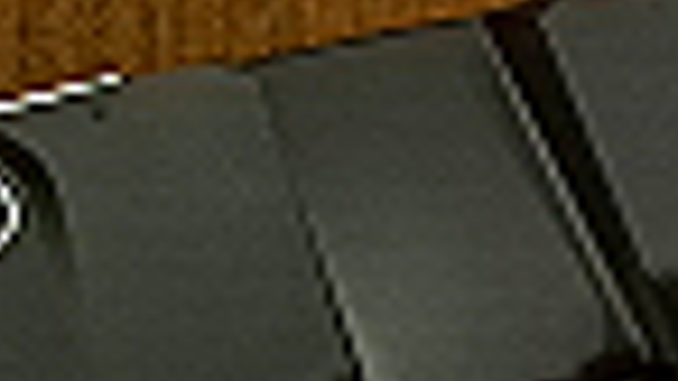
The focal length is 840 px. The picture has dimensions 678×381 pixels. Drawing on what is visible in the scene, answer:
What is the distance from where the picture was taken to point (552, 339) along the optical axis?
50.2cm

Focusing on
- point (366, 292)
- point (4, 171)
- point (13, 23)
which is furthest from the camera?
point (13, 23)

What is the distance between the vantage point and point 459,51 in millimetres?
567

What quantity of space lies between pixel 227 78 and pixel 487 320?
0.204 meters

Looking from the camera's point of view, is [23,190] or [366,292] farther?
[366,292]

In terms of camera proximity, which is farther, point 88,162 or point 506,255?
point 506,255

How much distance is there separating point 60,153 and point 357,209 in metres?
0.174

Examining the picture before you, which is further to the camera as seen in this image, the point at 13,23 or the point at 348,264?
the point at 13,23

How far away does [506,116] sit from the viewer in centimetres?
55.6

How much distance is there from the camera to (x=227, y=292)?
43.2 cm

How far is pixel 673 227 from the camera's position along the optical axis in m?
0.519

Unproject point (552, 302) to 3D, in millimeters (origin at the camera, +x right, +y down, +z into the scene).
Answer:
(126, 66, 511)

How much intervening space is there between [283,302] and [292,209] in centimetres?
5.1

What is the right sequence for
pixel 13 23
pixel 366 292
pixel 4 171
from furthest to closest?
pixel 13 23, pixel 366 292, pixel 4 171

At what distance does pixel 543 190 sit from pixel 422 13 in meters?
0.342

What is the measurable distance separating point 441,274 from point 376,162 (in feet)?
0.255

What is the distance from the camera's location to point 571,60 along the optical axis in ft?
1.755

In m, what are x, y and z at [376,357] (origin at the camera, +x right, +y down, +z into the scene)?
(0.020, 0.093, 0.471)

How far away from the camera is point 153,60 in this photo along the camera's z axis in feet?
2.398

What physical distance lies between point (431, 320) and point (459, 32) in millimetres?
201

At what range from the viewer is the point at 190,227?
43.7 centimetres

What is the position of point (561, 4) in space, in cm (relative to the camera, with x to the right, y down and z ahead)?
(13.9, -11.6, 54.4)

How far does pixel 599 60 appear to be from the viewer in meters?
0.541
